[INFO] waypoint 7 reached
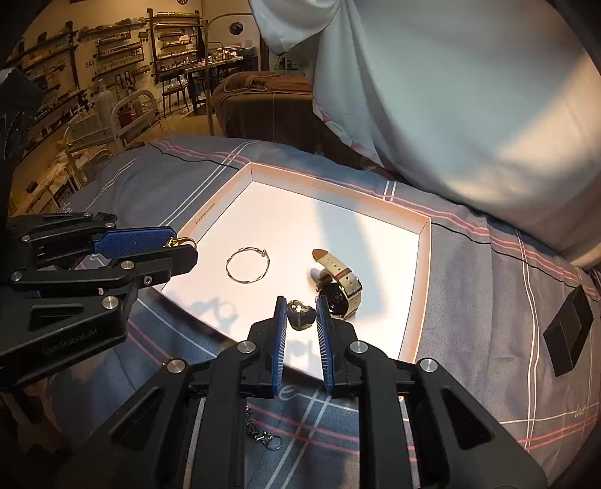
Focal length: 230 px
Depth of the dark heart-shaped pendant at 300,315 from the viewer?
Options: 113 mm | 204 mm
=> 113 mm
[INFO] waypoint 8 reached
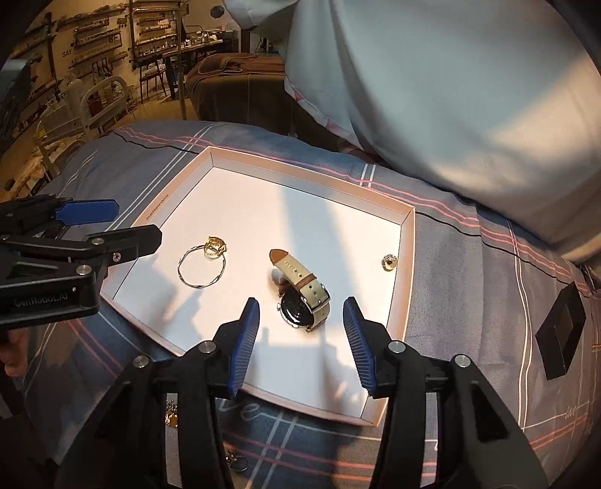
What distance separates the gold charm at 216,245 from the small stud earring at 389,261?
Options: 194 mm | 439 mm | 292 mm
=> 194 mm
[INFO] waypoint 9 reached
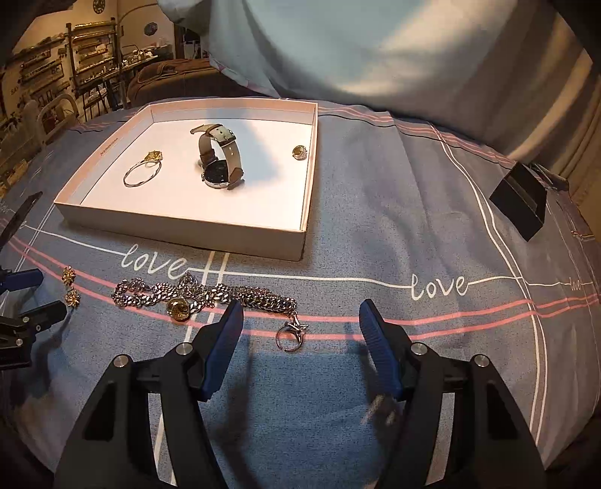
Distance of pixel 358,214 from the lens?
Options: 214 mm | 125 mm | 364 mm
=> 214 mm
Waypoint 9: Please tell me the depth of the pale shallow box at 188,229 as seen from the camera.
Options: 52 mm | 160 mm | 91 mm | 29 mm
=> 160 mm
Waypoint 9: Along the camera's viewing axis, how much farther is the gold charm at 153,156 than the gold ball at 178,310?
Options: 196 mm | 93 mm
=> 93 mm
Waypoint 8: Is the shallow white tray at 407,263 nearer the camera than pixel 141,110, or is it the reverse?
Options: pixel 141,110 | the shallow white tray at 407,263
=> the shallow white tray at 407,263
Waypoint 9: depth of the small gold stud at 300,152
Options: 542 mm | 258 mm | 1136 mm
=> 258 mm
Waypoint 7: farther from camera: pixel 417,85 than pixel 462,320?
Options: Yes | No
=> Yes
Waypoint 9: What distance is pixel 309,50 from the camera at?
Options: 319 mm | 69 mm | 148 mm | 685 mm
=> 319 mm
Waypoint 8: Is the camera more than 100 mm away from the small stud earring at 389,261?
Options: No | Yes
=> Yes
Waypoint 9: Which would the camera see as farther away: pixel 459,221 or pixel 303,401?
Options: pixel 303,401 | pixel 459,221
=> pixel 459,221
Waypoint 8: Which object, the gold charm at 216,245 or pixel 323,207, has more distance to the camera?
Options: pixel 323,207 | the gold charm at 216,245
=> pixel 323,207
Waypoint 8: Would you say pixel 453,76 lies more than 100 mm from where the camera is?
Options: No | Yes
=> Yes
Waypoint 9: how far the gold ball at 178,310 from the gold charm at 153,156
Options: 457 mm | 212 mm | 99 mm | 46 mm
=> 212 mm
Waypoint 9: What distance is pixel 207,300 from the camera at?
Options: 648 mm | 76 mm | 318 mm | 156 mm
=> 156 mm
